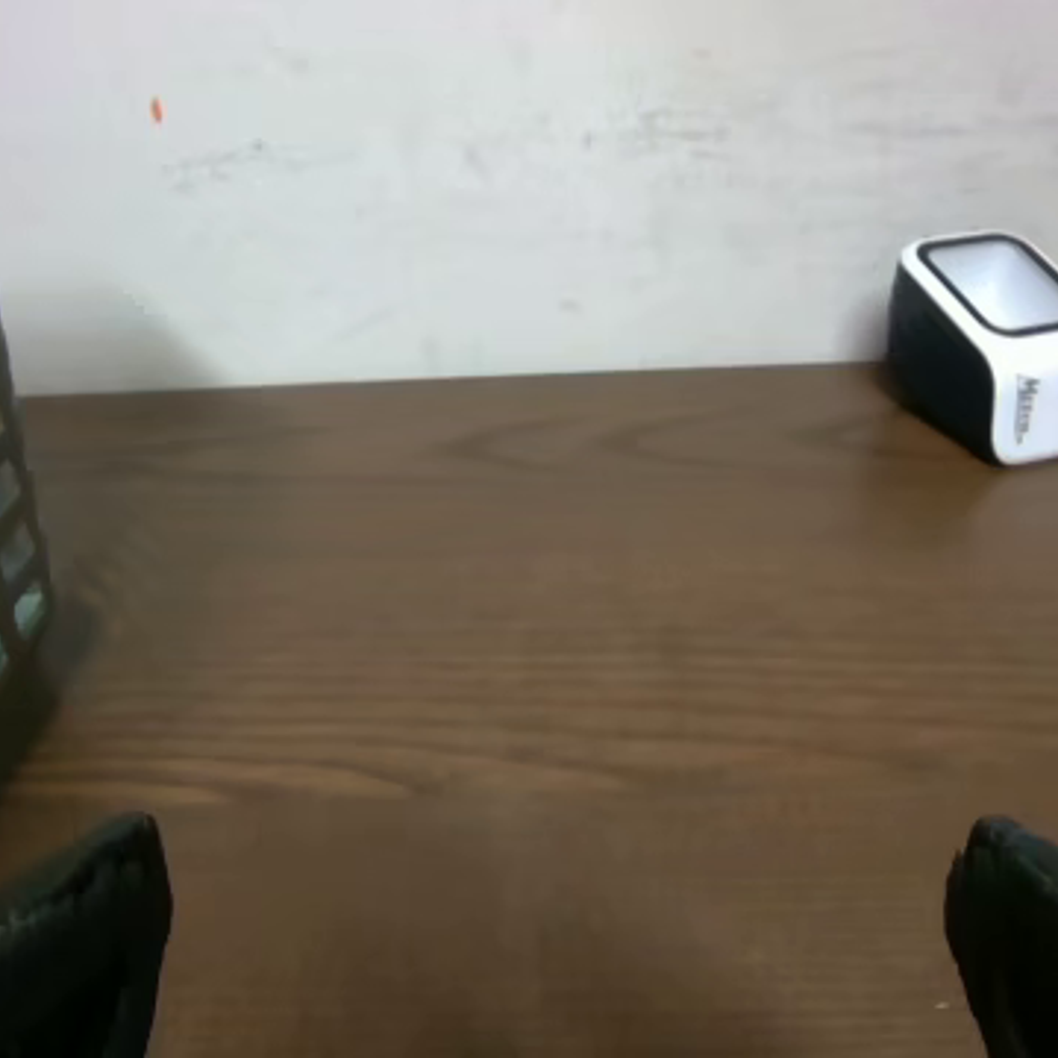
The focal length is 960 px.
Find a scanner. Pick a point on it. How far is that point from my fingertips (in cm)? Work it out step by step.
Where the fingertips would meet: at (541, 868), depth ≈ 9.5 cm
Scanner: at (1015, 351), depth ≈ 46.7 cm
Ahead = object depth - fingertip depth = 46.7 - 9.5 = 37.2 cm
Right of the fingertips ≈ 22.9 cm
Down from the fingertips ≈ -12.2 cm
Straight-line distance = √(ahead² + right² + down²) = √(37.2² + 22.9² + (-12.2)²) = 45.4 cm
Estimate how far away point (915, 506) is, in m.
0.462
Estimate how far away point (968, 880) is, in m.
0.091
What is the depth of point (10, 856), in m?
0.302
